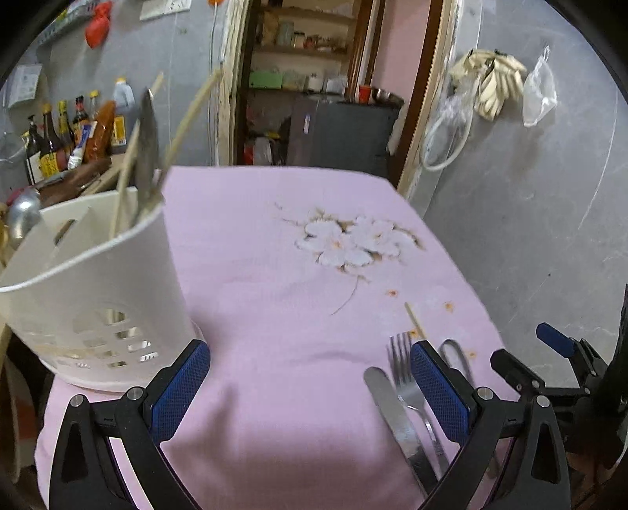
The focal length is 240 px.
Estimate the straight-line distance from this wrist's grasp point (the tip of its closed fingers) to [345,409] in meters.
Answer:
0.07

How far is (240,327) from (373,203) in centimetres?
30.9

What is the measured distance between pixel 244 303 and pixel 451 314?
21.6 centimetres

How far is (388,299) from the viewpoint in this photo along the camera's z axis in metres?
0.24

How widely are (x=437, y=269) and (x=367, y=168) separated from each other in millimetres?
1072

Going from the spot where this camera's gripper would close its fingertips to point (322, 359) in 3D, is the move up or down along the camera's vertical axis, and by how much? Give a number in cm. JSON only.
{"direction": "down", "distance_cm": 3.3}

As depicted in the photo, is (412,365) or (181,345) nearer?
(412,365)

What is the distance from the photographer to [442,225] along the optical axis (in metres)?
0.85

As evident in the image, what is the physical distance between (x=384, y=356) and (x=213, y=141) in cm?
76.8

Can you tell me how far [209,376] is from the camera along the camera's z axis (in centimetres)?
15.8

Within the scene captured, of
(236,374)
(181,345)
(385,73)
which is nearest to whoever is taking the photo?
(181,345)

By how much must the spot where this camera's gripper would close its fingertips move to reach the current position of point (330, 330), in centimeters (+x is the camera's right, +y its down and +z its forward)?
(1.8, 1.4, 7.1)

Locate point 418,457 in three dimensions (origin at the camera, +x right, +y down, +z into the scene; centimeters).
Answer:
(7.8, 13.3, 12.4)

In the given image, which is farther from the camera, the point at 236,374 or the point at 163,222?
the point at 236,374

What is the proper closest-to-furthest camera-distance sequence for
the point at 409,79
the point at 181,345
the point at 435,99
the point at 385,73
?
the point at 181,345, the point at 435,99, the point at 409,79, the point at 385,73

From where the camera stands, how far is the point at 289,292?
0.23m

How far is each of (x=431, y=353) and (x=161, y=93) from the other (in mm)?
862

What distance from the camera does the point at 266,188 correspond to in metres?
0.37

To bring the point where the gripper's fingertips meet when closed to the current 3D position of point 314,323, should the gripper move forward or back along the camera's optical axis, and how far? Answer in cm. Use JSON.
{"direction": "forward", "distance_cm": 7.5}

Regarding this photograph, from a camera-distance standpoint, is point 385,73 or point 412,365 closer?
point 412,365

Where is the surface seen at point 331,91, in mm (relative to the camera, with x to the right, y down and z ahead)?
(161, -1398, 1473)

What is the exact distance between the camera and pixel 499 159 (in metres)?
0.53

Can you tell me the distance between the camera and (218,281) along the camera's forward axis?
0.737 feet

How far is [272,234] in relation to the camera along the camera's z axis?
291 millimetres

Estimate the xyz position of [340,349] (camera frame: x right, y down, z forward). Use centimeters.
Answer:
(2.5, 6.2, 19.0)

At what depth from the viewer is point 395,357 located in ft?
0.62

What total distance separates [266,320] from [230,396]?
0.239ft
